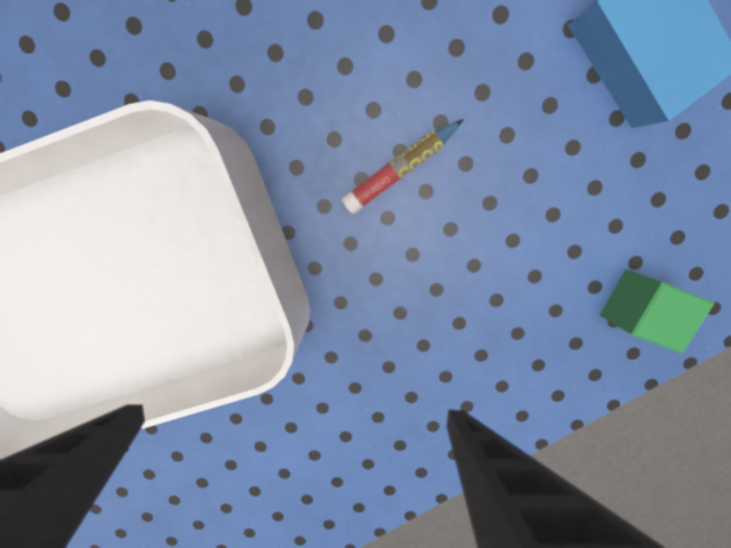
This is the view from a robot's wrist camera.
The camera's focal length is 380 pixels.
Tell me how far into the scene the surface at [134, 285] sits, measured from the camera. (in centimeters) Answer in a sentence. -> Relative to the camera, the surface at [134, 285] sits at a depth of 28.1 cm.
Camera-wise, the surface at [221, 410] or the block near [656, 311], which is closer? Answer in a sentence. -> Between the surface at [221, 410] and the block near [656, 311], the lens is nearest to the block near [656, 311].
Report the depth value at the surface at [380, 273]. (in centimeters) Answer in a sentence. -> Relative to the camera, the surface at [380, 273] sits at a depth of 27.9 cm.
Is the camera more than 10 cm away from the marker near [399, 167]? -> Yes.
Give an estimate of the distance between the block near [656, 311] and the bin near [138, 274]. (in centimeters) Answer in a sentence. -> The direct distance between the block near [656, 311] and the bin near [138, 274] works out to 35.4 cm.
